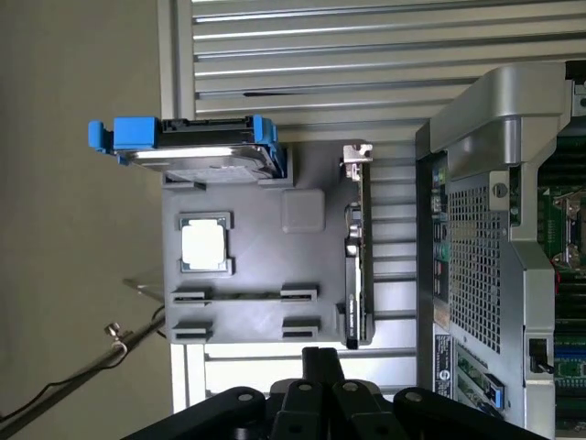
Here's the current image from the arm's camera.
The gpu at x=355, y=252 is at a depth of 292 mm.
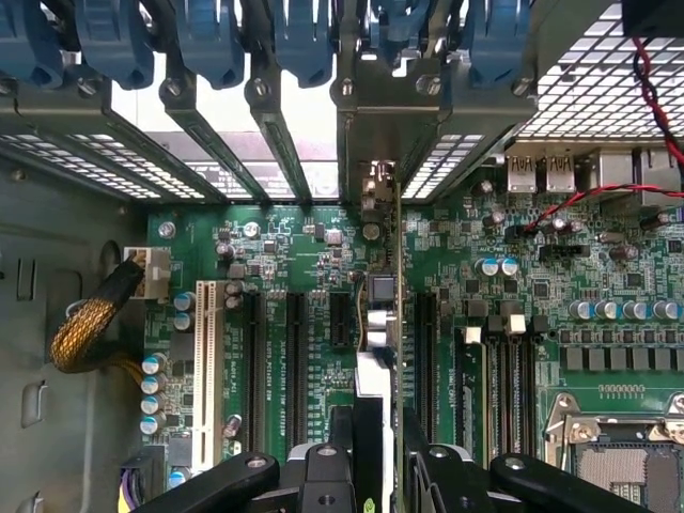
The motherboard at x=513, y=267 is at a depth of 197 mm.
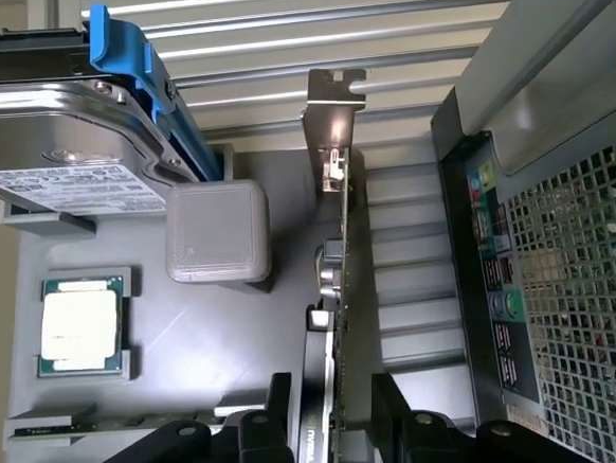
The CPU at x=80, y=326 is at a depth of 231 mm.
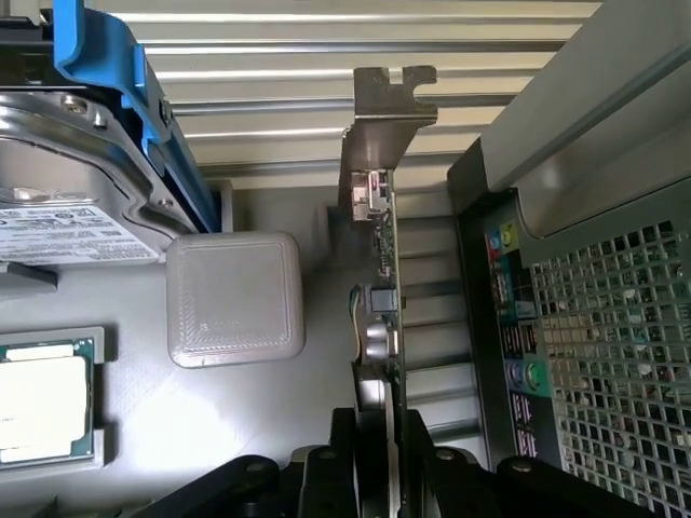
The point at x=436, y=328 is at a depth of 244 mm.
